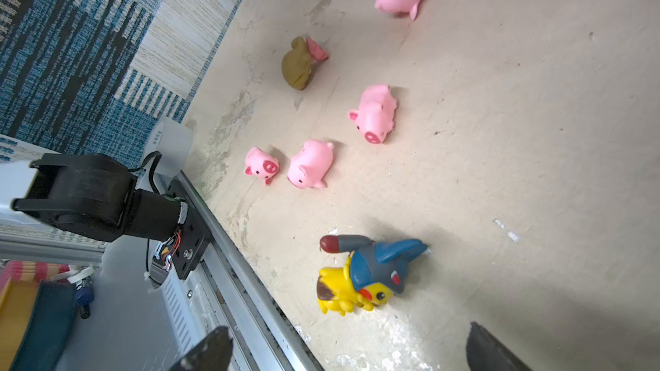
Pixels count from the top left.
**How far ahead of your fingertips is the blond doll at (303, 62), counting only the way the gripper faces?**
Looks like 0.25m.

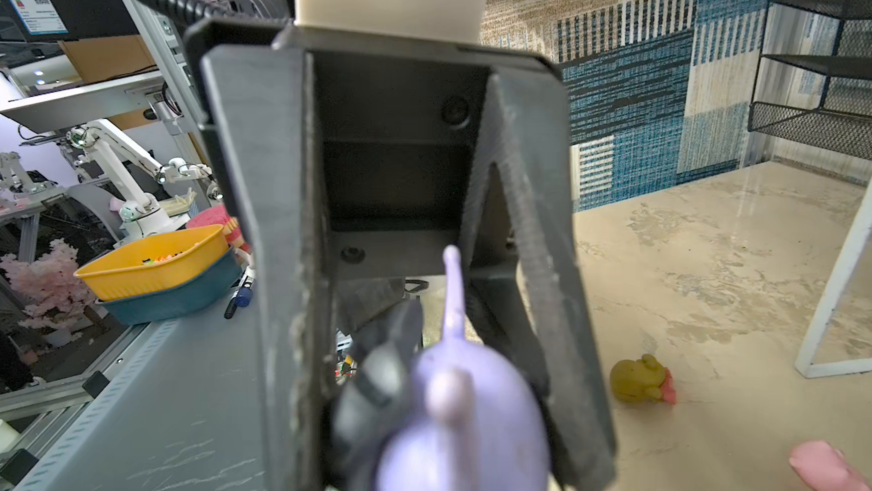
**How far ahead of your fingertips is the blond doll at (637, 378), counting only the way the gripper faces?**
Looks like 0.17m.

